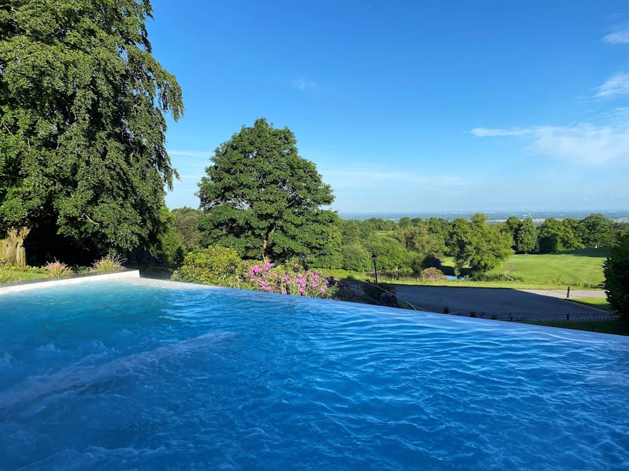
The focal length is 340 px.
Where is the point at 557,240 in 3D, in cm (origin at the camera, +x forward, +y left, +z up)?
(6925, -4915, -91)

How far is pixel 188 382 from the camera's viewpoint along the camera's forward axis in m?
4.80

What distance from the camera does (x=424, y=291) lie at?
97.1ft

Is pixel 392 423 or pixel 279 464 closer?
pixel 279 464

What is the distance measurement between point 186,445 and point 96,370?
257cm

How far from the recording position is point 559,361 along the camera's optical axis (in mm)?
5629

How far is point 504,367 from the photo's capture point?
5430 mm

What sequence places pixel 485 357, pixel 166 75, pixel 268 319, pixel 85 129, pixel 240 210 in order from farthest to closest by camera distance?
pixel 240 210 > pixel 166 75 > pixel 85 129 > pixel 268 319 > pixel 485 357

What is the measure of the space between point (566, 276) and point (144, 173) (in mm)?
49784

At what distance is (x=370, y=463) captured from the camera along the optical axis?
327cm

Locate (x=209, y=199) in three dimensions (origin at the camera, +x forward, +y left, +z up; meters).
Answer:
(18.97, 5.85, 2.02)

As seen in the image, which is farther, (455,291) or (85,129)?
(455,291)

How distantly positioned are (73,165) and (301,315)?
927 centimetres

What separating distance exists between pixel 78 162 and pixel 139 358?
8486 mm

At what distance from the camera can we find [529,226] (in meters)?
74.4

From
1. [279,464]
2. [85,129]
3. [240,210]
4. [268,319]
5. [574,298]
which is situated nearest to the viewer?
[279,464]

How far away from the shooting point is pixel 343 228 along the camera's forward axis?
79.4 m

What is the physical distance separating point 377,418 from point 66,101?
13.8m

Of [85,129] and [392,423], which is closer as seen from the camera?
[392,423]

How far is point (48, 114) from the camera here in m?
11.5

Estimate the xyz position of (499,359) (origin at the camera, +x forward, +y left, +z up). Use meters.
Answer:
(5.73, -3.10, -2.09)

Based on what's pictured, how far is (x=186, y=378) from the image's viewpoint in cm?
493

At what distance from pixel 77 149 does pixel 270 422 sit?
11.0 metres
